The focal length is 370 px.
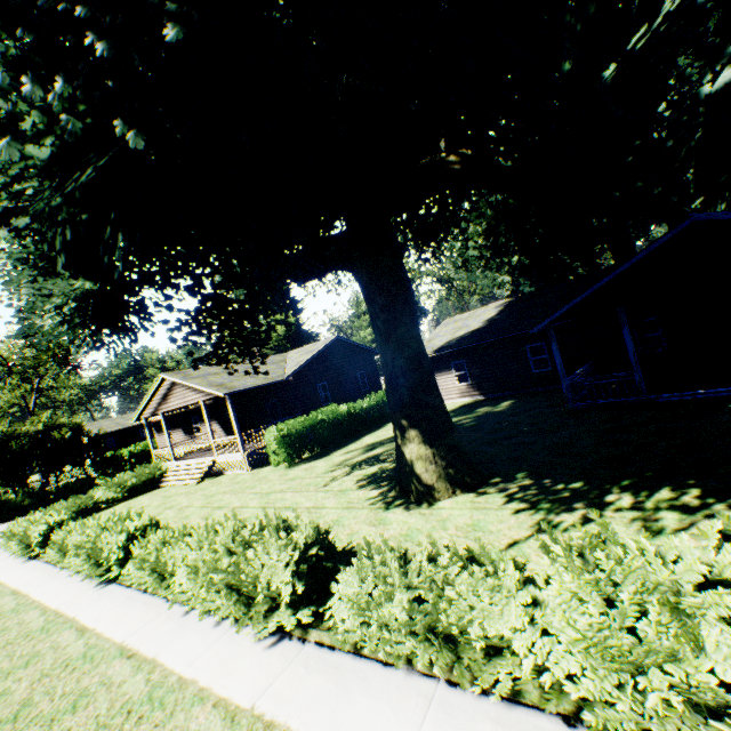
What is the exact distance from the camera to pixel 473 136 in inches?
285

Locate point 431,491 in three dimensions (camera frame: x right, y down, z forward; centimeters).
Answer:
(175, 336, 973)

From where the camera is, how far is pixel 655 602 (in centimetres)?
338

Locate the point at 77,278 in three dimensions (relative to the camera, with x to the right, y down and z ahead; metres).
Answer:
(-8.31, -2.52, 10.53)

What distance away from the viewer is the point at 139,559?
8867mm

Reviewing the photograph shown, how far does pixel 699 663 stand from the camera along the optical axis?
125 inches

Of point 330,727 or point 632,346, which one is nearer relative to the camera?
point 330,727

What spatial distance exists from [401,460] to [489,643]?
6301 mm

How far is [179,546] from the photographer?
870cm

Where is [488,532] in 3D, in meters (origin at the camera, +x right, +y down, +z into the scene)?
(2.53, 3.45, 7.54)

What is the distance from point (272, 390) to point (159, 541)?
16405 mm

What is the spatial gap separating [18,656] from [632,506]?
41.6 ft

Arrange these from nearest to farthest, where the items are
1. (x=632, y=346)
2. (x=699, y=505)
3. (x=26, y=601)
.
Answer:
(x=699, y=505), (x=26, y=601), (x=632, y=346)

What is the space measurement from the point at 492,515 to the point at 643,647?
4786 millimetres

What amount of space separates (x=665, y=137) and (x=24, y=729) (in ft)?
40.8

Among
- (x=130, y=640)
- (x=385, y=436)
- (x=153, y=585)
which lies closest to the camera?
(x=130, y=640)

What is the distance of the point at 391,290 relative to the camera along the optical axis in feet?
32.2

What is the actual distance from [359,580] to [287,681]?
5.06 feet

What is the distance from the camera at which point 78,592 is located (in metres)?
9.91

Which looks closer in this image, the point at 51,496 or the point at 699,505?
the point at 699,505

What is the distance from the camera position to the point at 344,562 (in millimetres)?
7172

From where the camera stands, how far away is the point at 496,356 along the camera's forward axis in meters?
22.1

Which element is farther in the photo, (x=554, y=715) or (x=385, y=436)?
(x=385, y=436)
